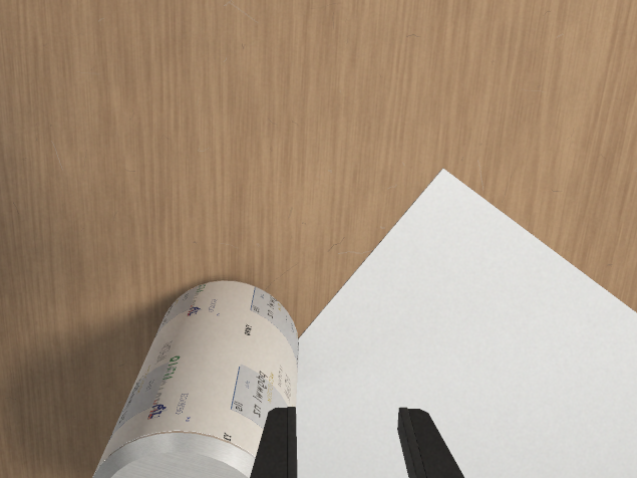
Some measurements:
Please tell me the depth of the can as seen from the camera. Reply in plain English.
The estimated depth of the can from the camera is 23.6 centimeters.
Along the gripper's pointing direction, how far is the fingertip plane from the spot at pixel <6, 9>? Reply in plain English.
Looking down the gripper's axis, the fingertips are behind the spot at pixel <6, 9> by 20.1 centimeters.
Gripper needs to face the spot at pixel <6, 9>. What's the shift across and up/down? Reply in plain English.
For a straight-on approach to the spot at pixel <6, 9>, shift the end effector 12.6 centimeters to the left and 5.3 centimeters up.
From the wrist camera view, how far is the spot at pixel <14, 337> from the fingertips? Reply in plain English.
The distance separating the spot at pixel <14, 337> from the fingertips is 26.5 centimeters.
